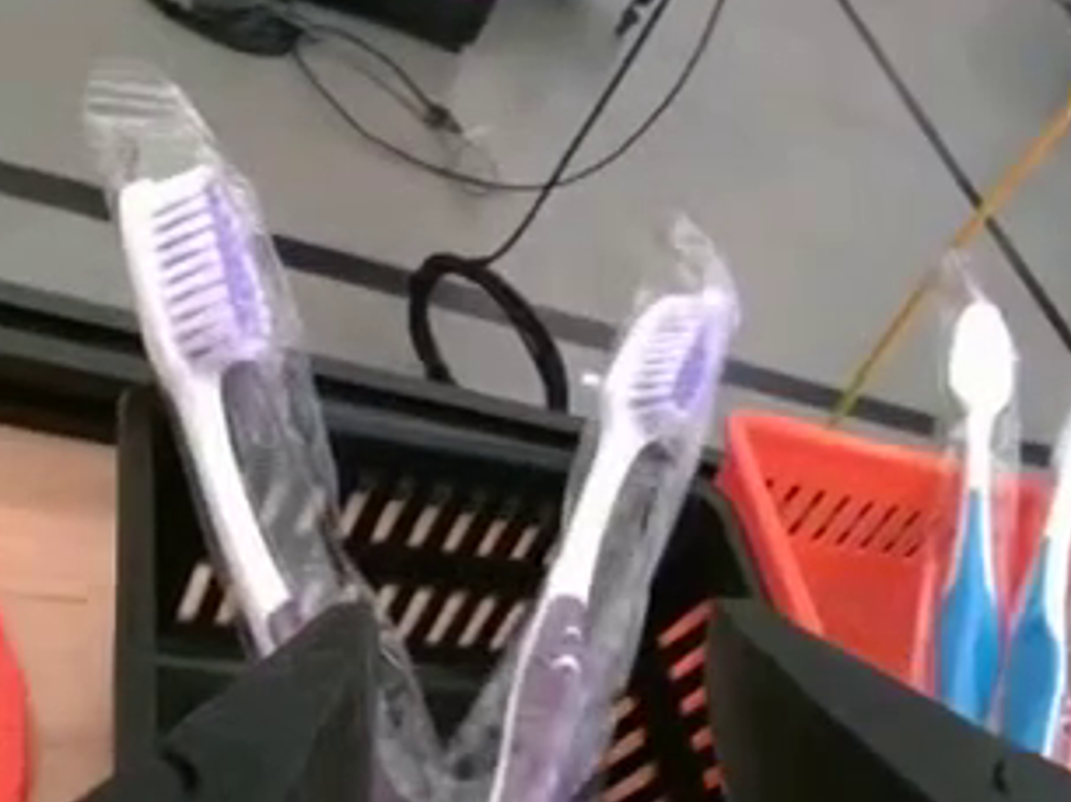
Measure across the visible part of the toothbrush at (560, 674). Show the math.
True span ≈ 1.4 cm
Opposite edges: (509, 658), (599, 687)
Span in the image = sqrt((599 - 509)^2 + (687 - 658)^2) = 95 px
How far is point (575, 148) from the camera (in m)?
2.332
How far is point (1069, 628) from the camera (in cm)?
22.7
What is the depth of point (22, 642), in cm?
19.1
